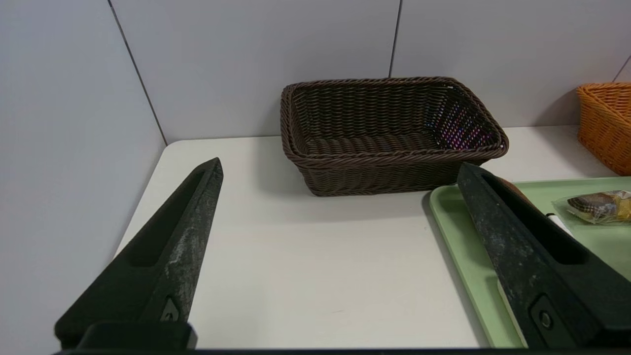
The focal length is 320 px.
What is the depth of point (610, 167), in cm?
51.7
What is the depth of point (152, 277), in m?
0.069
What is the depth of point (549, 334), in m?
0.075
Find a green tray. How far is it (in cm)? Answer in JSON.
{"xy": [605, 239], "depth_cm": 41.1}
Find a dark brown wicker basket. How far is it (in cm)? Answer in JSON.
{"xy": [382, 134], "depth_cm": 57.8}
